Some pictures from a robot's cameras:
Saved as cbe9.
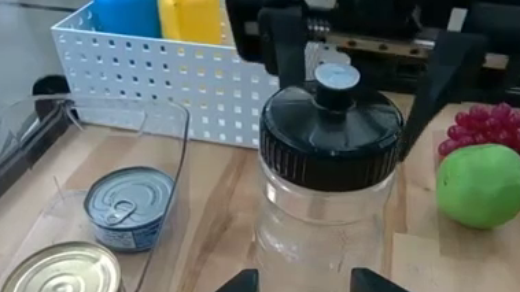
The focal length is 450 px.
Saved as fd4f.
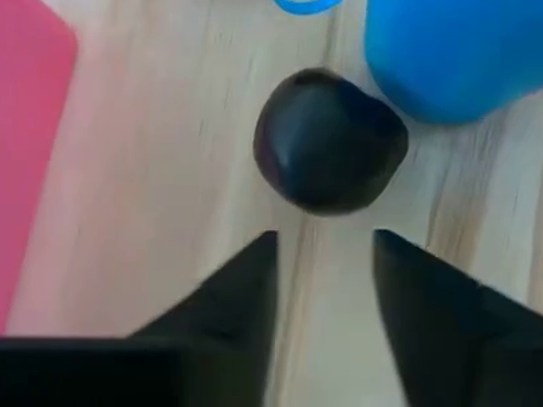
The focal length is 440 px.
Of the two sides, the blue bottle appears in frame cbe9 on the left.
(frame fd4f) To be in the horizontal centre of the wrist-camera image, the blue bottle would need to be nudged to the left.
